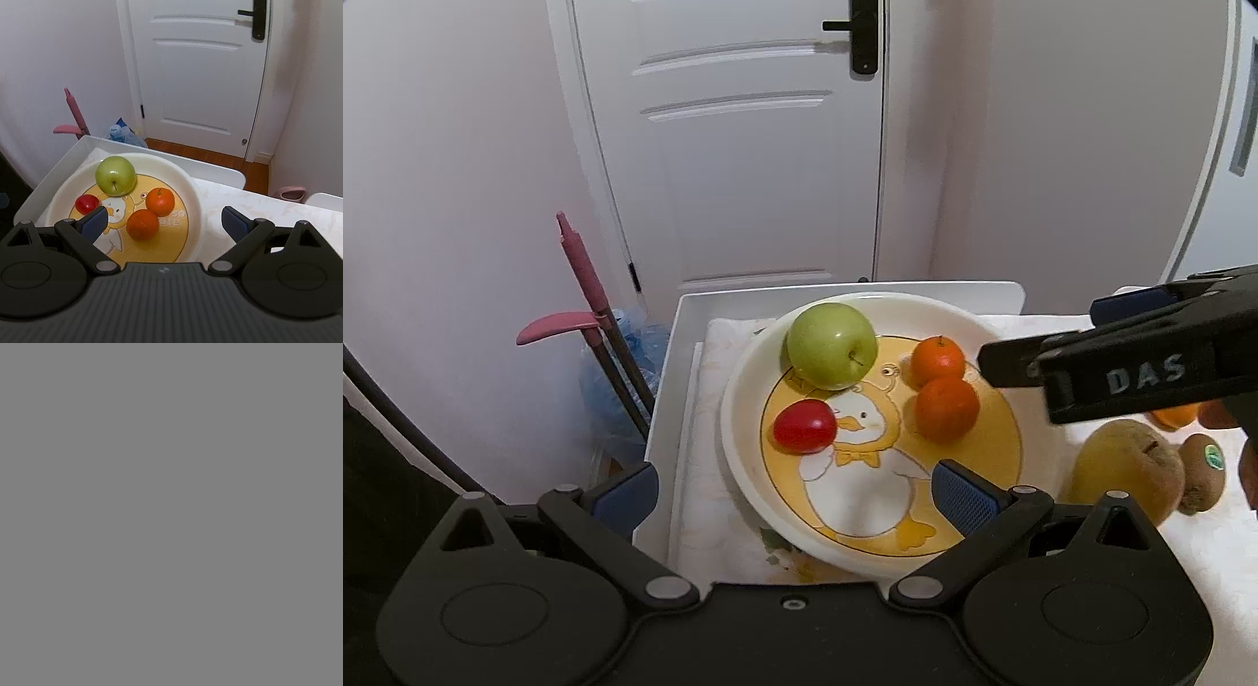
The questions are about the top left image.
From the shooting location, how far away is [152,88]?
1174mm

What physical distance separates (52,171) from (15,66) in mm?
547

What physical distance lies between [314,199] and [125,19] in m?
1.185

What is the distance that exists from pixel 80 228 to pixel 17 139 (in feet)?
2.369

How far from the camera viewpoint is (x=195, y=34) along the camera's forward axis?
0.827 metres

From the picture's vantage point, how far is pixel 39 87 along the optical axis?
591 mm

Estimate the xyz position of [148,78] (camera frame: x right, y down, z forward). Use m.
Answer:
(-0.136, -0.577, 1.125)

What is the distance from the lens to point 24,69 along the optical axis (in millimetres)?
488

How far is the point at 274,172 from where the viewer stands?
110.5 cm

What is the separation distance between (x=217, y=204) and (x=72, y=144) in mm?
838

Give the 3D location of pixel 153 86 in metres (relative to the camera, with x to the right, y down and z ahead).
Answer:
(-0.108, -0.536, 1.158)

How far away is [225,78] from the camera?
3.158ft

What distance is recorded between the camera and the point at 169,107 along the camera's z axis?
1.240 meters

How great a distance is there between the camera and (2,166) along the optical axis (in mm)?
421

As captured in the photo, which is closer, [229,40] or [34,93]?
[34,93]

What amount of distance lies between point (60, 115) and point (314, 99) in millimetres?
1069

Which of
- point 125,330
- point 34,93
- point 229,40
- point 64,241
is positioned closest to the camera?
point 125,330

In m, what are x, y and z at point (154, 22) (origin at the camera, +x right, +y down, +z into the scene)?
(-0.083, -0.799, 0.838)

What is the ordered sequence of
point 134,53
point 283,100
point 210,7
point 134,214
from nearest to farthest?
point 134,214 → point 210,7 → point 283,100 → point 134,53

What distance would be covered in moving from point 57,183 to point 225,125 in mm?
1104

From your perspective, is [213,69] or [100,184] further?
[213,69]

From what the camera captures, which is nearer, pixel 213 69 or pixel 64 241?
pixel 64 241

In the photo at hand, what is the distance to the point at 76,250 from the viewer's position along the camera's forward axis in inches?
2.53
